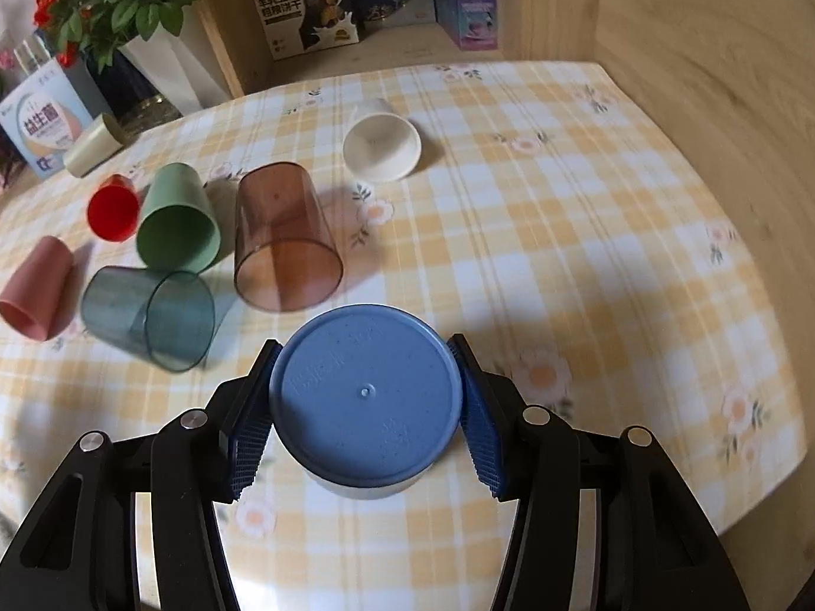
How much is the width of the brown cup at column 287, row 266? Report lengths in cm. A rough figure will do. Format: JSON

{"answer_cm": 6}

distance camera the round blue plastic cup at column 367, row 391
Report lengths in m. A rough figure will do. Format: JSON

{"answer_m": 0.09}

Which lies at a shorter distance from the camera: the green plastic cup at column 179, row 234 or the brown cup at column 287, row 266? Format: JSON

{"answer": "brown cup"}

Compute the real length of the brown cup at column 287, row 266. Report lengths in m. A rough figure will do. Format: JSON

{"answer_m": 0.11}

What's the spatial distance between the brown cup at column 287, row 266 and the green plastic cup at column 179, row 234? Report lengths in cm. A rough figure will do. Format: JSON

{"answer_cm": 14}

